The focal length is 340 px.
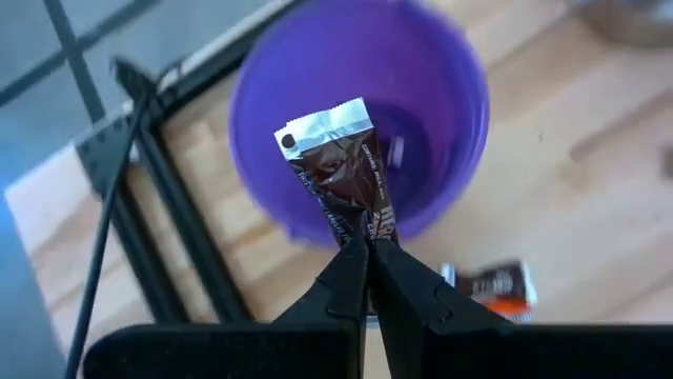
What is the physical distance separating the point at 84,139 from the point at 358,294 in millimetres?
375

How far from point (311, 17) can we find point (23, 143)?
181.0 centimetres

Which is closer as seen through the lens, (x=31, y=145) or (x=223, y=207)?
(x=223, y=207)

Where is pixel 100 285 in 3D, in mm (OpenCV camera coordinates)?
(-235, 91, 331)

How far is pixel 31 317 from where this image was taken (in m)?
1.154

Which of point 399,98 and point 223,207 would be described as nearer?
point 399,98

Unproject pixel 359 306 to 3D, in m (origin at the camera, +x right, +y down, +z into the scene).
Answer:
(0.004, 0.021, 0.064)

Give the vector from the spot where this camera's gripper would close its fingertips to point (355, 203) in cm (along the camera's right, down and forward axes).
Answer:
(-0.5, -1.6, 0.1)

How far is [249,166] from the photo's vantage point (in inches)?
8.11

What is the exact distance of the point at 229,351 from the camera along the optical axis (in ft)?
0.117

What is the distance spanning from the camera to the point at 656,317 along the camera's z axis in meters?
0.249

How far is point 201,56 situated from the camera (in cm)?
33.1

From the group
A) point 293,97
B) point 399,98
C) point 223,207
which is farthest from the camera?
point 223,207

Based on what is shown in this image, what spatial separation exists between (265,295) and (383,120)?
185mm

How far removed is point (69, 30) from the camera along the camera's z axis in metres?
1.471

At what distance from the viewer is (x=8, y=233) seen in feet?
3.737

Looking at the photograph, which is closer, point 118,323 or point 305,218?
point 305,218

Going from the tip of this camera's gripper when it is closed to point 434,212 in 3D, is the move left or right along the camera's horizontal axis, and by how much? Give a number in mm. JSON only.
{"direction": "right", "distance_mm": 40}

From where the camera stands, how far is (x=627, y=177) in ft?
0.866

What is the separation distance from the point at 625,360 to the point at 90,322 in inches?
16.30

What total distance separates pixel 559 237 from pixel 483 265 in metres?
0.063

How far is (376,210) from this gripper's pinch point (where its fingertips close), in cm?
1.4

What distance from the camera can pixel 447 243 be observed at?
0.923 ft

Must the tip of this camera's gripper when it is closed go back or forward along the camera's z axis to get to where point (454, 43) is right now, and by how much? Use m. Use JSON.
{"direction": "forward", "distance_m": 0.077}

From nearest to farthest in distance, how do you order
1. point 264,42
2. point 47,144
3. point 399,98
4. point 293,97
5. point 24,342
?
point 264,42 < point 293,97 < point 399,98 < point 24,342 < point 47,144

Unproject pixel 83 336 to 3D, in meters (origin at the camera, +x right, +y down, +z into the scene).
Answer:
(-0.235, 0.131, 0.309)

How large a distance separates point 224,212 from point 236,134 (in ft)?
0.455
